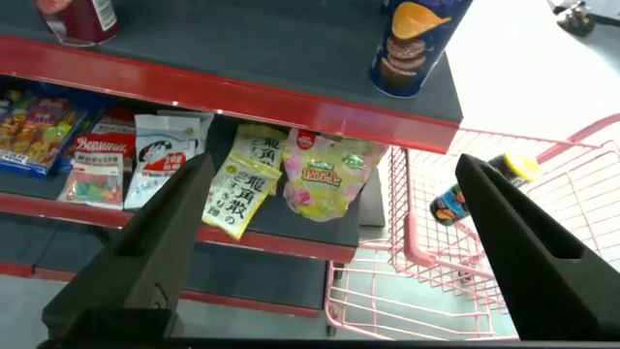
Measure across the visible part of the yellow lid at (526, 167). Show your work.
Actual size ≈ 5.4 cm
Endpoints: (507, 164), (538, 170)
Size in pixels = √((538 − 507)² + (170 − 164)²) = 32 px
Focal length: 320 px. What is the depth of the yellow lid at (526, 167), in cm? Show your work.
Depth = focal length × actual size / size in pixels = 320 × 5.4 / 32 = 54.0 cm
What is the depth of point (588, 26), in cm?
287.3
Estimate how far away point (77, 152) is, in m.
0.686
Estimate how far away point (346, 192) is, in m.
0.657
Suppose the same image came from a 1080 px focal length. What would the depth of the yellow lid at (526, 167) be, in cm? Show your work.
Depth = focal length × actual size / size in pixels = 1080 × 5.4 / 32 = 182.2 cm
